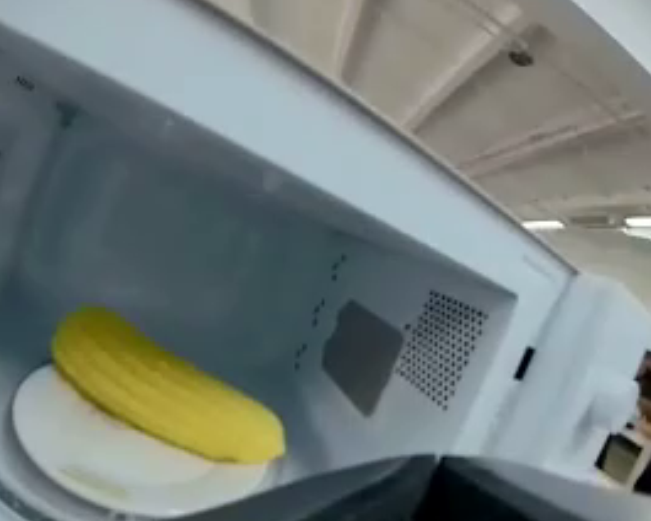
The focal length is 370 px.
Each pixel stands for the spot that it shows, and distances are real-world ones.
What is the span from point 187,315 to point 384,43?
443.2cm

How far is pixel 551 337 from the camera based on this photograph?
0.192 m

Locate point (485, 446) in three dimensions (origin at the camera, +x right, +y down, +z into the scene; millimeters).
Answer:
(92, 114, 194)

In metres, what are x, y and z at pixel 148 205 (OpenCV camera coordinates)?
(-0.165, -0.051, 0.345)

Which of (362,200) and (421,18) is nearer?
(362,200)

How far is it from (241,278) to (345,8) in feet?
13.538

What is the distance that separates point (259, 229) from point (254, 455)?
226 mm

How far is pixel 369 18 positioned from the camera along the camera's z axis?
11.804ft

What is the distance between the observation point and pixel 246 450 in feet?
0.711

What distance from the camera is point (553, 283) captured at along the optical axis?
7.44 inches

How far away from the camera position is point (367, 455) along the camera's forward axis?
241 millimetres

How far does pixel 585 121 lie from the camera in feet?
9.804

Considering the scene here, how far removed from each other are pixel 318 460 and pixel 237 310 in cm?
17.9

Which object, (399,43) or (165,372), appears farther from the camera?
(399,43)

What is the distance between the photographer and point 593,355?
0.572 feet

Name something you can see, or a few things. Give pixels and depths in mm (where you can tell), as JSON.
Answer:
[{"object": "yellow corn cob", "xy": [165, 391], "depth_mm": 213}, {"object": "white plate", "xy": [77, 470]}]

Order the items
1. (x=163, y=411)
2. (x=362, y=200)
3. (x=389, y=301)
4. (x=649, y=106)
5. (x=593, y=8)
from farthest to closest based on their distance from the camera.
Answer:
(x=649, y=106)
(x=593, y=8)
(x=389, y=301)
(x=163, y=411)
(x=362, y=200)

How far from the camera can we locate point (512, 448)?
7.44 inches
